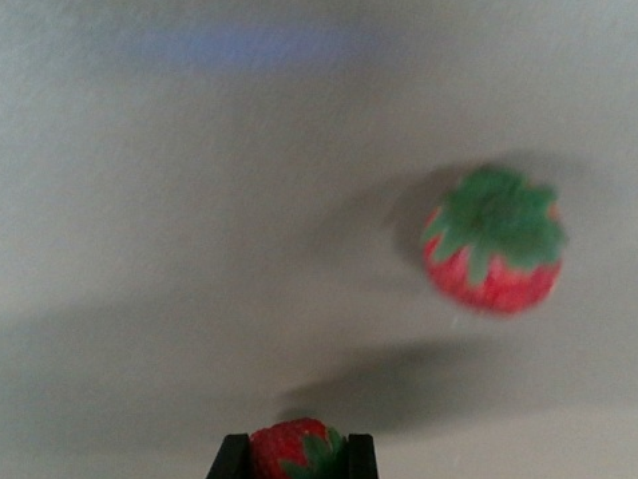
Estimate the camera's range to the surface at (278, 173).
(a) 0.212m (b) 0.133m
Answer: (b)
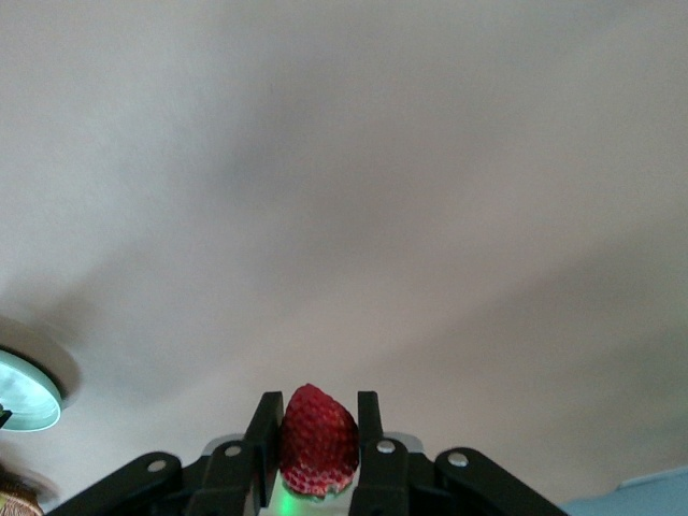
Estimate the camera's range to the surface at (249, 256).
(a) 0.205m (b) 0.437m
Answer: (b)
